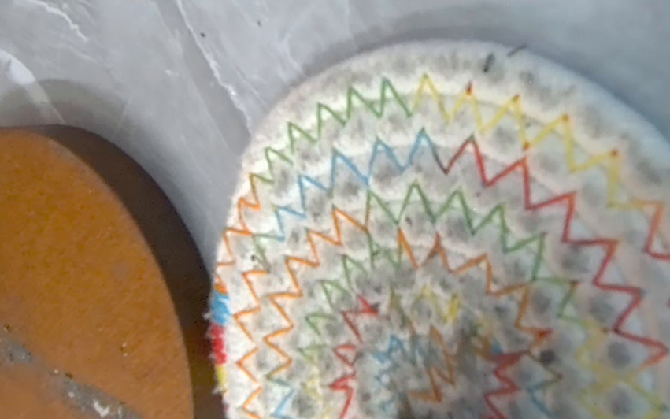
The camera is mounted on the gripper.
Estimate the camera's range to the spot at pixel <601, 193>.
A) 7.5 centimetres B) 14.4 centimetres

A) 7.5 centimetres

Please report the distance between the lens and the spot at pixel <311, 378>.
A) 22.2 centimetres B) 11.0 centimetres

B) 11.0 centimetres

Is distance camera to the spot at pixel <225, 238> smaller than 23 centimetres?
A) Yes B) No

A) Yes

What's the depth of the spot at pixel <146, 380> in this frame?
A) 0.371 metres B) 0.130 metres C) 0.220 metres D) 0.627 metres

B) 0.130 metres

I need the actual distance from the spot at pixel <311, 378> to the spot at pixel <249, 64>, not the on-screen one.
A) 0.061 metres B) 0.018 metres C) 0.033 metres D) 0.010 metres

A) 0.061 metres

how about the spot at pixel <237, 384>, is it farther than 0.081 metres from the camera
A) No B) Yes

B) Yes

